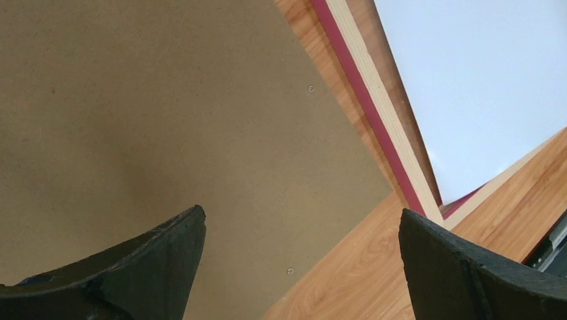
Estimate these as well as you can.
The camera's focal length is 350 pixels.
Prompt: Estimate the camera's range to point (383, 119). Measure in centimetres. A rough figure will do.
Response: Roughly 27 cm.

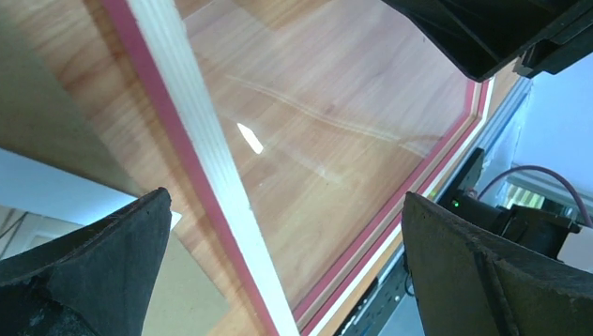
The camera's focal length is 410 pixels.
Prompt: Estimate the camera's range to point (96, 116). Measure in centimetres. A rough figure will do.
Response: Roughly 14 cm.

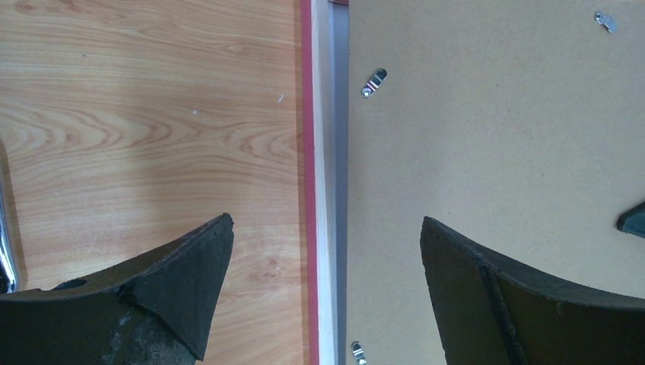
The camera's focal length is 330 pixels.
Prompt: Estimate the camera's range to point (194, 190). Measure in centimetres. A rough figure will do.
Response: Roughly 23 cm.

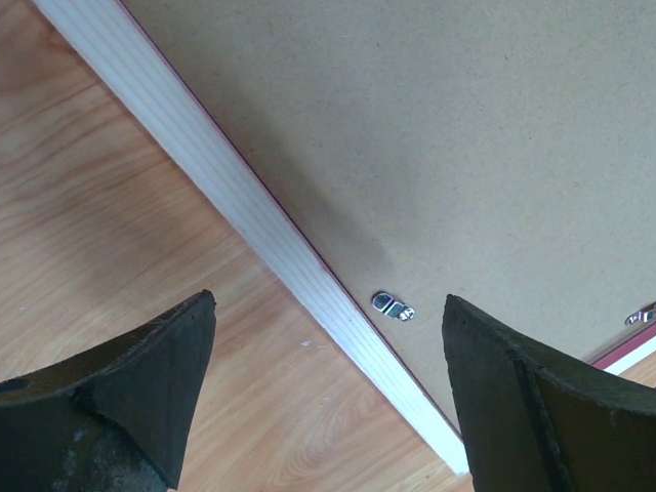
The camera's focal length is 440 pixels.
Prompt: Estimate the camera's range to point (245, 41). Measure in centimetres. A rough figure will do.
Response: Roughly 13 cm.

